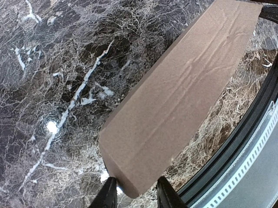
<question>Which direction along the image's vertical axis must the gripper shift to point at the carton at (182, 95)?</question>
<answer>In the camera picture, the jaws need to travel toward the carton at (182, 95) by going up.</answer>
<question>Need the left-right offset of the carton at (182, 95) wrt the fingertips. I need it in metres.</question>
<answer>Relative to the jaws, the side-to-side position of the carton at (182, 95) is 0.026 m to the right.</answer>
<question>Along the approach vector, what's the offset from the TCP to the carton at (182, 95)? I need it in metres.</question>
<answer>Counting only the direction the gripper points, the carton at (182, 95) is ahead of the jaw tips by 0.019 m.</answer>
